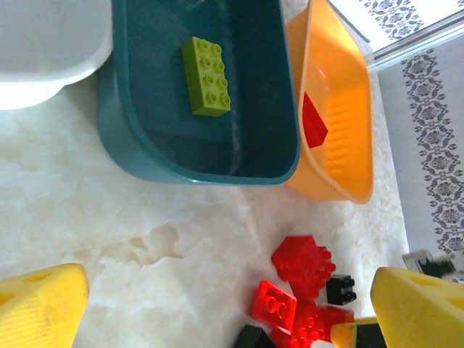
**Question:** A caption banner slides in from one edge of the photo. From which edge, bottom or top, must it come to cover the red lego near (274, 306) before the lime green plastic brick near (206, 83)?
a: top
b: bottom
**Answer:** b

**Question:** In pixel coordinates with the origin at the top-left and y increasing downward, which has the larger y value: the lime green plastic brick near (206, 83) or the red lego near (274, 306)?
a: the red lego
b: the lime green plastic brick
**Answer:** a

